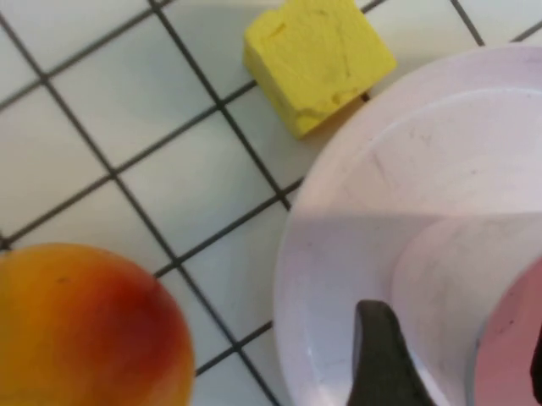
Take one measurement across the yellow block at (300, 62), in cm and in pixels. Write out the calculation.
True size: about 5.1 cm
Edge pixels: (262, 90), (365, 17)
Apparent size = sqrt((365 - 262)^2 + (90 - 17)^2) = 126 px
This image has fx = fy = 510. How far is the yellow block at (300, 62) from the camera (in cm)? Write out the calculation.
Distance from the camera = focal length * true size / apparent size = 510 * 5.1 / 126 = 20.6 cm
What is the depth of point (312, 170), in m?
0.213
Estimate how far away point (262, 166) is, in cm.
23.3
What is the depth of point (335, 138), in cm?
21.3
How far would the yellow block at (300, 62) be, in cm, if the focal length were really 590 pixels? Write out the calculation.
Distance from the camera = focal length * true size / apparent size = 590 * 5.1 / 126 = 23.9 cm
